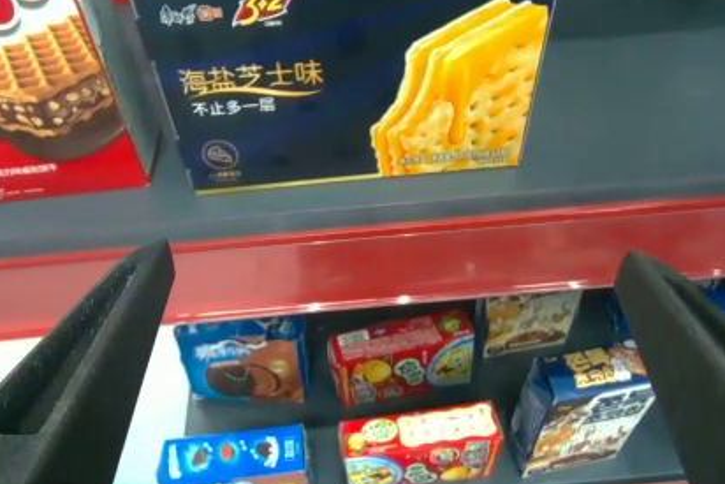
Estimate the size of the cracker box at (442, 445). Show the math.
Actual span ≈ 14.3 cm
Edge pixels: (344, 459), (501, 437)
Span in the image = √((501 − 344)² + (459 − 437)²) = 159 px
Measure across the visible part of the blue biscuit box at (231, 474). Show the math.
Actual span ≈ 12.9 cm
Edge pixels: (159, 483), (307, 465)
Span in the image = √((307 − 159)² + (483 − 465)²) = 149 px
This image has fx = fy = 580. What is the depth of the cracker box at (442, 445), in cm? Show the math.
Depth = focal length × actual span / span in the image = 580 × 14.3 / 159 = 52.2 cm
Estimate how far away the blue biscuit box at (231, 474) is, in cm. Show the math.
Depth = focal length × actual span / span in the image = 580 × 12.9 / 149 = 50.2 cm
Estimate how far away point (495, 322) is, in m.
0.57
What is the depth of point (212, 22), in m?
0.21
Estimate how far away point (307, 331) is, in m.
0.58
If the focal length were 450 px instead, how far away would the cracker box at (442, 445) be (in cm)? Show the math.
Depth = focal length × actual span / span in the image = 450 × 14.3 / 159 = 40.5 cm
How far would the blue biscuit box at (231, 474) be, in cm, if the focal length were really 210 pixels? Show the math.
Depth = focal length × actual span / span in the image = 210 × 12.9 / 149 = 18.2 cm
